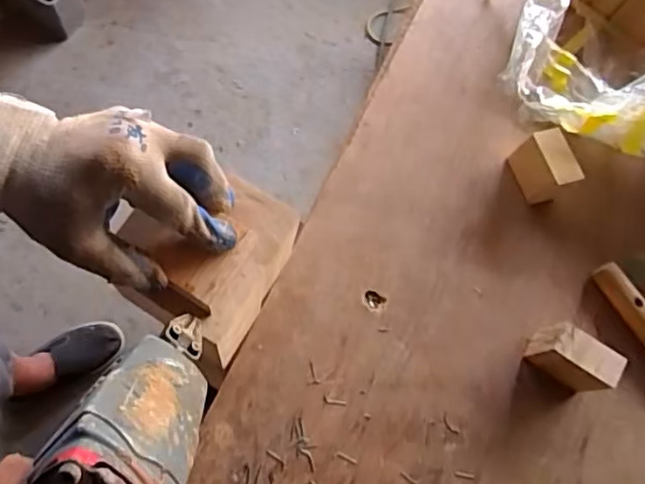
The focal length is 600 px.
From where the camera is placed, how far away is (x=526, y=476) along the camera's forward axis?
23.24 inches

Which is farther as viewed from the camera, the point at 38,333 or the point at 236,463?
the point at 38,333

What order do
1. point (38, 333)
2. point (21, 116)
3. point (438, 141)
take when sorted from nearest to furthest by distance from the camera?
point (21, 116)
point (438, 141)
point (38, 333)

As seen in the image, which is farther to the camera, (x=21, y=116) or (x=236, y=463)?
(x=236, y=463)

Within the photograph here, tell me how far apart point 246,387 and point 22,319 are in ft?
2.750

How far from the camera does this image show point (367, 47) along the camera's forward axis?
1.527 meters

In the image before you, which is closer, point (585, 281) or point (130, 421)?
point (130, 421)

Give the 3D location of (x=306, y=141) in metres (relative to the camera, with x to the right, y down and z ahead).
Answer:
(-0.042, -0.249, 1.464)

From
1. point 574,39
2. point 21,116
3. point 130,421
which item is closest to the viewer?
point 130,421

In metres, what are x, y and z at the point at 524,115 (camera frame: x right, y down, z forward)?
(0.223, -0.144, 0.693)

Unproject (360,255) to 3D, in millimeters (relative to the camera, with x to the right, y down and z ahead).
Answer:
(37, 12, 621)

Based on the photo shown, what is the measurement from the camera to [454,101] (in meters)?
0.694

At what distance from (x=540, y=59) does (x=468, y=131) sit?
11.9 centimetres

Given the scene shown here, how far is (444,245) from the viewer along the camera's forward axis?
63.7 cm

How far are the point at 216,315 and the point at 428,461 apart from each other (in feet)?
0.895

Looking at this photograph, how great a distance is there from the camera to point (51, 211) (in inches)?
13.48

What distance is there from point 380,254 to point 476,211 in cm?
11.8

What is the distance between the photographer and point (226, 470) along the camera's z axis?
54.3 cm

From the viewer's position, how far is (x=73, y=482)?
23.5cm

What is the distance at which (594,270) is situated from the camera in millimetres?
653

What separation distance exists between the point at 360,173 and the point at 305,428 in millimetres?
263

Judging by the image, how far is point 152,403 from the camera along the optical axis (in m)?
0.278

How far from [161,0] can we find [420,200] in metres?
1.161
